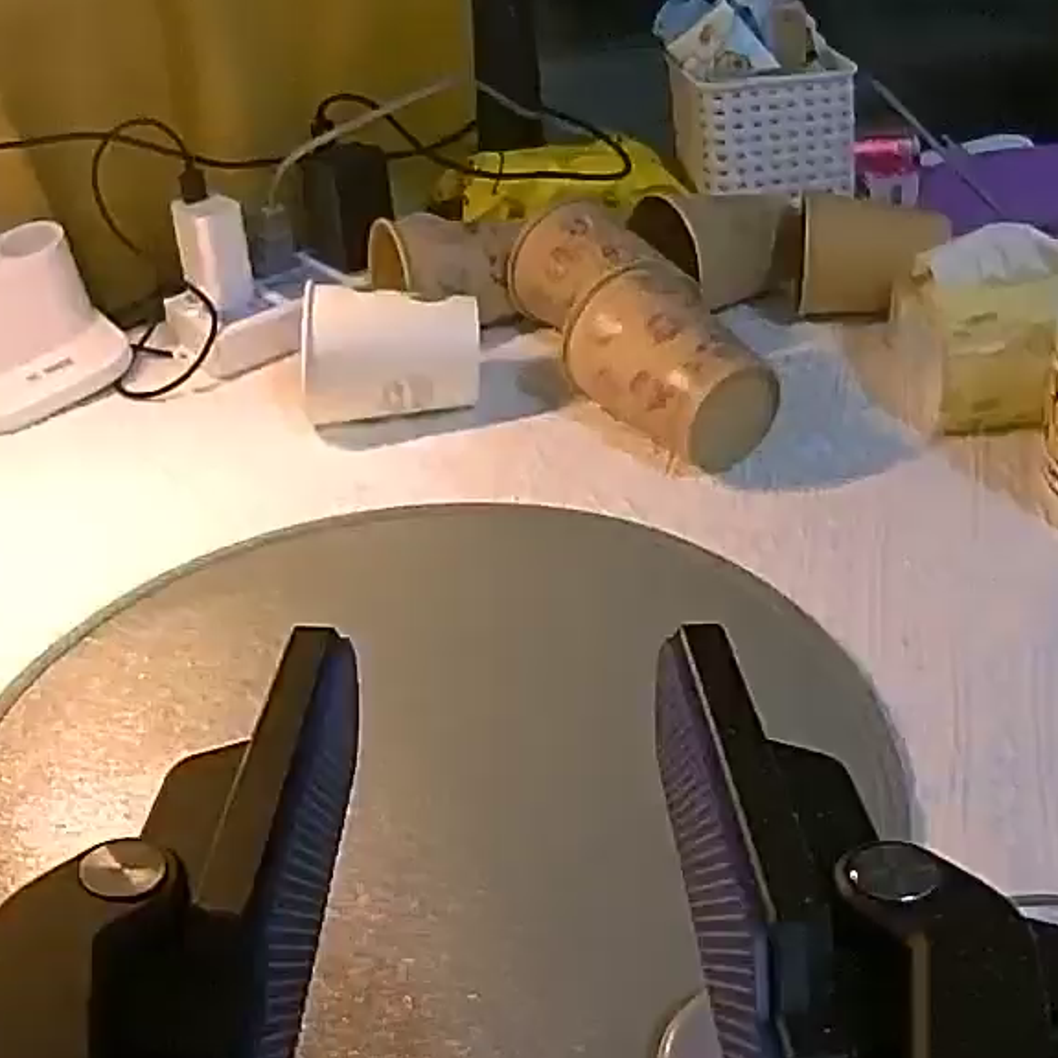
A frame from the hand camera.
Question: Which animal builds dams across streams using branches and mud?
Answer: The beaver

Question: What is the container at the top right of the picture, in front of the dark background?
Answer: It is a white plastic basket with holes in its sides, filled with assorted items.

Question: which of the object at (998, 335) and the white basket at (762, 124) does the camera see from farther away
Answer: white basket

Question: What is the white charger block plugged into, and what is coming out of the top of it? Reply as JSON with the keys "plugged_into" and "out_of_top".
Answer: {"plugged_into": "white power strip", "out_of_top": "black cable"}

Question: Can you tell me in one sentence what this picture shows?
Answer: A black two-fingered gripper is held over a round grey surface on a pale tabletop, with paper cups lying on their sides, a power strip with cables, a basket and some packets behind it.

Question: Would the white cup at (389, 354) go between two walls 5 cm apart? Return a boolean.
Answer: False

